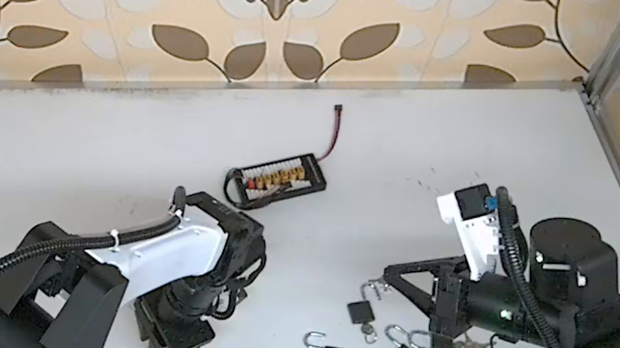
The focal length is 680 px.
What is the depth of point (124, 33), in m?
1.183
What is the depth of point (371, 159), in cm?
112.5
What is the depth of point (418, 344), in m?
0.919
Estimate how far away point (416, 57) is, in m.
1.221
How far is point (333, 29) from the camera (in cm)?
118.3
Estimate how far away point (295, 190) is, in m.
1.076
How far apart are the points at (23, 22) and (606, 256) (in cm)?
95.4
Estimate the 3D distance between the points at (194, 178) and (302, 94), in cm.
27.9
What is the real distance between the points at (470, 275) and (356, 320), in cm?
29.9
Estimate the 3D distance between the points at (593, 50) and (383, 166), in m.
0.446
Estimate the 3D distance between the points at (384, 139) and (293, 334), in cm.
39.3
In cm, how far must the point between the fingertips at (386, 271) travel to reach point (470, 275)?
10.4
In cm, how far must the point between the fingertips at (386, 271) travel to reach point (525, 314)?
15.4
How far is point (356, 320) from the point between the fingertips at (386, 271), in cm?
21.5
